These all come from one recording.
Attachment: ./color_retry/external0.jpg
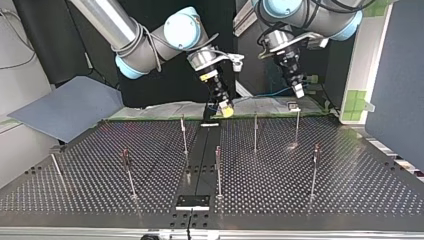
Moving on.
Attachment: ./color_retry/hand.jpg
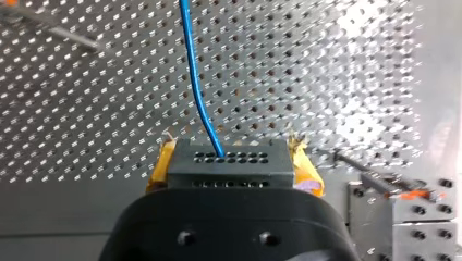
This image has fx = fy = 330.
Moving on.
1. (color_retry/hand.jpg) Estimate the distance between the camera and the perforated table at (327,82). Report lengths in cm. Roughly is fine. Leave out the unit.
39
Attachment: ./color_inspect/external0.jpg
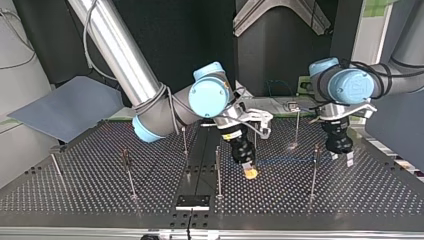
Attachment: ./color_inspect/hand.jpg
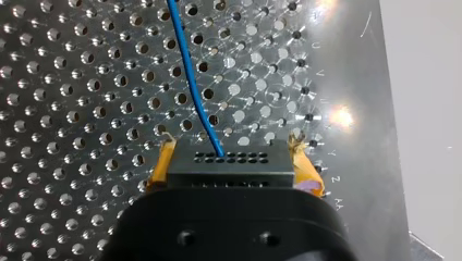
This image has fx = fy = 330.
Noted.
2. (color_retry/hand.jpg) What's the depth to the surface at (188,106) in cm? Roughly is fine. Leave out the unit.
40
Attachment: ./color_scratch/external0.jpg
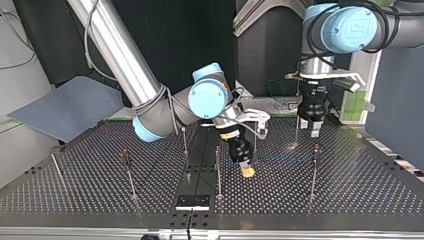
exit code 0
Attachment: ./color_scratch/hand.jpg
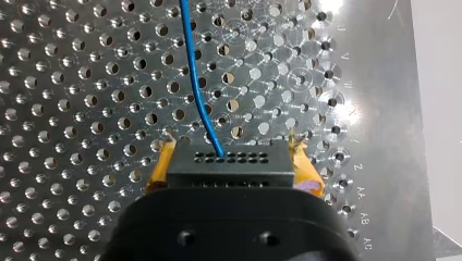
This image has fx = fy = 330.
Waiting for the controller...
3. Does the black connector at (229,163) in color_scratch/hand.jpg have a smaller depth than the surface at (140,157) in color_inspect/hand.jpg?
yes
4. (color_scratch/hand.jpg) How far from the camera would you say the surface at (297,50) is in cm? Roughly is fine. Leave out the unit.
24
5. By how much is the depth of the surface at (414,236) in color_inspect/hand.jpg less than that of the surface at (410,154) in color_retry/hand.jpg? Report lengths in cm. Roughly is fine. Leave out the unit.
12
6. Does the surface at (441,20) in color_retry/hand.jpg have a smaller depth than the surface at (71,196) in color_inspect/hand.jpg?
no
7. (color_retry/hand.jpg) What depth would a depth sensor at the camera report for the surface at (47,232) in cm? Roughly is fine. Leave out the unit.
43
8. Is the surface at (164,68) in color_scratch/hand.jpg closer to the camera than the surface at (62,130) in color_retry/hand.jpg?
yes
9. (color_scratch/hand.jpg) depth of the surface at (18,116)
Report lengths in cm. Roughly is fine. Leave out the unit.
24
